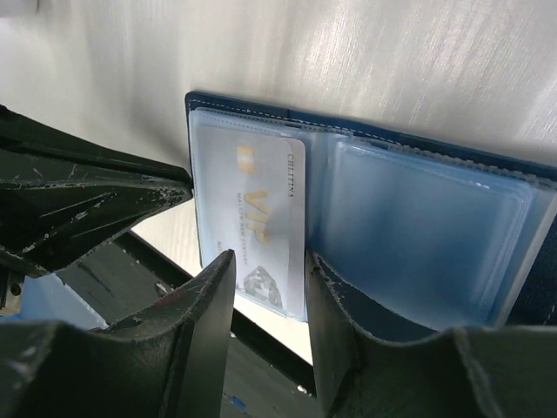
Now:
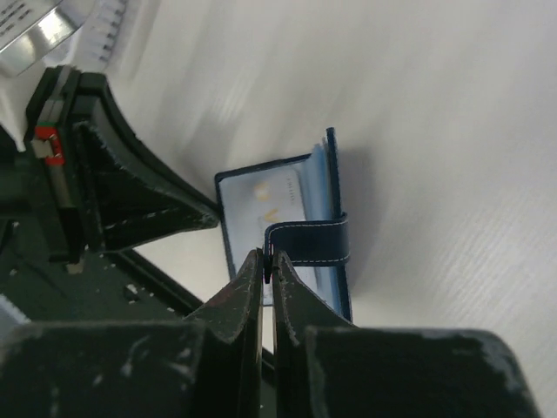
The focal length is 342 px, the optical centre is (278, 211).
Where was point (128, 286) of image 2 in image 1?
[158, 285]
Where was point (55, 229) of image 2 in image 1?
moved
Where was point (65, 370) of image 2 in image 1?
on the gripper
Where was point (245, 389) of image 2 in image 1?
on the gripper
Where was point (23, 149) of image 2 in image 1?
out of view
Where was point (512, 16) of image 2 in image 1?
out of view
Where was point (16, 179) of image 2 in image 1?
out of view
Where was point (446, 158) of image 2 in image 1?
out of view
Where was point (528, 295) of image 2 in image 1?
out of view
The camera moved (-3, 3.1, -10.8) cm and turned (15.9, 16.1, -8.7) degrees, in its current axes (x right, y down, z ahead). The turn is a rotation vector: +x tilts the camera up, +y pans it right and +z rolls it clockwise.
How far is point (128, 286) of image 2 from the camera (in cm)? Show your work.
In image 1: (158, 285)
Lens distortion: small
Without the rotation = (158, 285) rotated by (-15.9, -16.1, 8.7) degrees = (-10, 383)
Shift in x = -10 - 128 = -138 px
Pixels from centre = -10 - 278 = -288 px
Depth = (focal length · move right - pixels from centre · move ahead) / shift = (342 · (-3) - (-288) · (-10.8)) / (-138) = (-1026 - 3110.4) / (-138) = -4136.4 / (-138) = 30.0 cm
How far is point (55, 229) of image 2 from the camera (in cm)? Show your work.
In image 1: it moved, so can't triangulate
Depth by eye ≈ 18.1 cm
